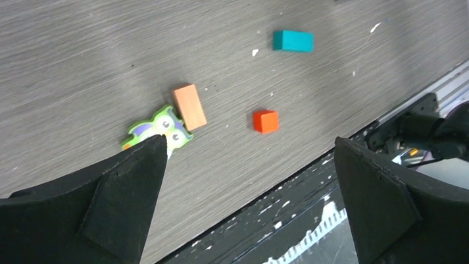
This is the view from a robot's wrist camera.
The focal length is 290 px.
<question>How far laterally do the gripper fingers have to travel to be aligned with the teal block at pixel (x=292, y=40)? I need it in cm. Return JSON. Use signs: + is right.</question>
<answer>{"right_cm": 5.3}</answer>
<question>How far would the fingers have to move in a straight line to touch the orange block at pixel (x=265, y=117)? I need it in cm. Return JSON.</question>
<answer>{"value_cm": 22.2}</answer>
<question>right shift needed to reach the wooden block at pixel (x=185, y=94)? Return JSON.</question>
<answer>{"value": false}</answer>
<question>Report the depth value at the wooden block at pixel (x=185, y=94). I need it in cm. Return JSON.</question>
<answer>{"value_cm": 32.1}</answer>
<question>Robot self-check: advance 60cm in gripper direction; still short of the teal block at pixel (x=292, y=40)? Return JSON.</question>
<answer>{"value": false}</answer>
